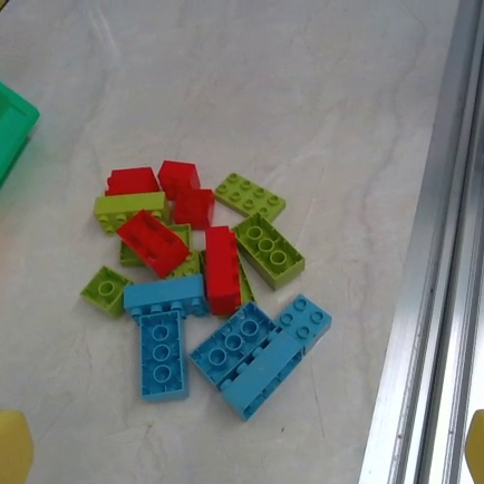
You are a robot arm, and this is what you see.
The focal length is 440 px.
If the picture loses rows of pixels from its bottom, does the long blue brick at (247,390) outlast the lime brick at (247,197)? no
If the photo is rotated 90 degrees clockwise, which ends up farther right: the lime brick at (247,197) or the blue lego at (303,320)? the lime brick
